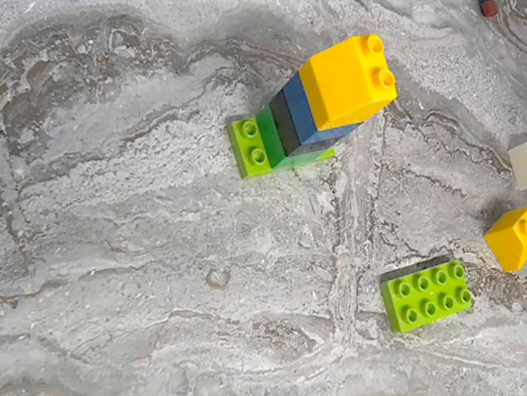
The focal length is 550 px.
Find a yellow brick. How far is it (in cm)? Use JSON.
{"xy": [347, 79], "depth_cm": 26.6}
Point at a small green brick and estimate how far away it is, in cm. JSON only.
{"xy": [430, 294], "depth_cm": 35.8}
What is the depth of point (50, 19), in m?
0.29
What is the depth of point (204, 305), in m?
0.30
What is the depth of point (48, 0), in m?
0.30
